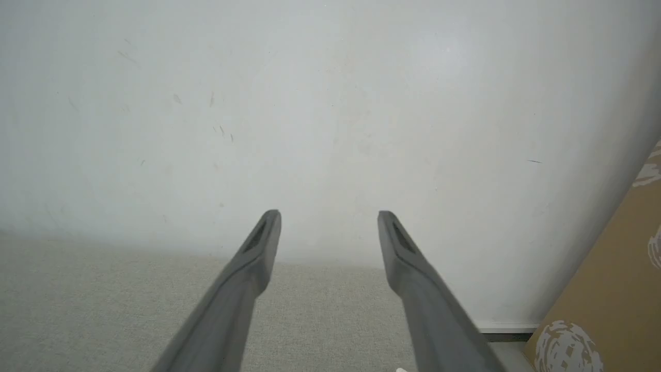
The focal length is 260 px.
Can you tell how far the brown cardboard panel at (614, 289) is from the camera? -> 20.8 inches
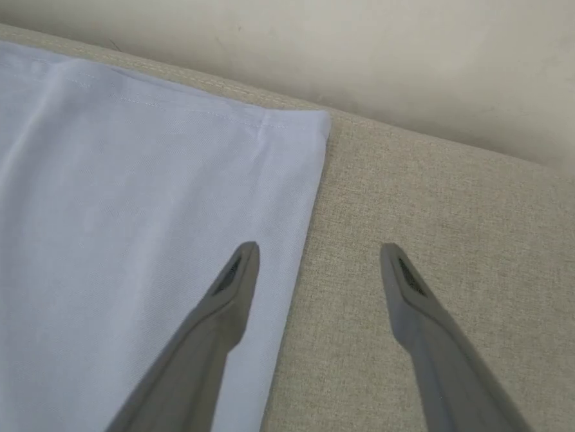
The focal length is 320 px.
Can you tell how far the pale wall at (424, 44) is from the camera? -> 10.5 inches
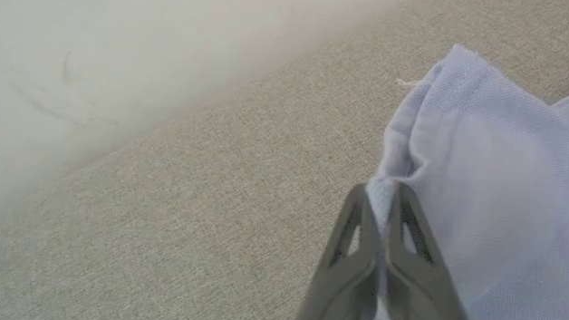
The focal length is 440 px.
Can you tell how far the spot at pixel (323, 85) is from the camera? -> 12.0 inches
